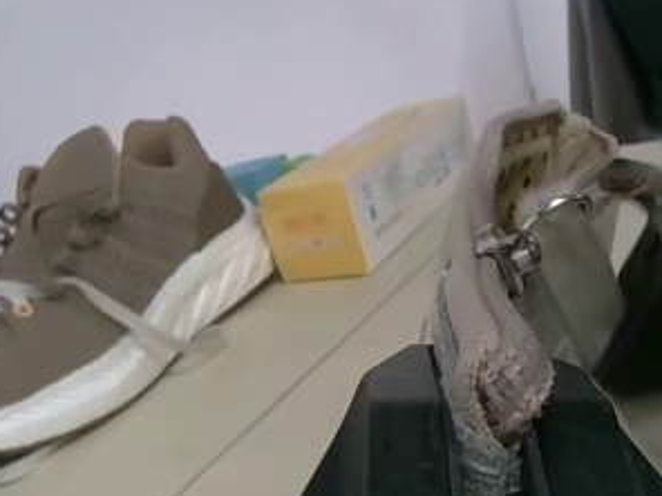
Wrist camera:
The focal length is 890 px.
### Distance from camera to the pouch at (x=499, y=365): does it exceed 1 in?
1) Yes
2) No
1)

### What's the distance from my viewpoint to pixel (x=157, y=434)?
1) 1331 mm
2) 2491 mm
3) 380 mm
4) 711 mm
3)

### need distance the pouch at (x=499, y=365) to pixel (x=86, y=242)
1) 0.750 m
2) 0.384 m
2)

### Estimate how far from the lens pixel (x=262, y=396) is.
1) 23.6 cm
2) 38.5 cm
2)

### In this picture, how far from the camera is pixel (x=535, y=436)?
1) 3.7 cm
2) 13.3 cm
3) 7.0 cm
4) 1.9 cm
3)

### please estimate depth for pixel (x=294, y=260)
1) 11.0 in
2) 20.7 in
2)

